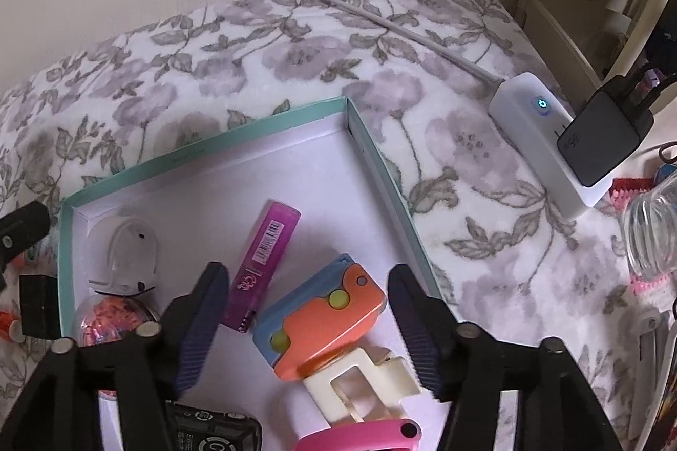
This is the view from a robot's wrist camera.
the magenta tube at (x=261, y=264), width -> 2.1 cm
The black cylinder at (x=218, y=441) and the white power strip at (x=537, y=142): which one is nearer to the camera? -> The black cylinder
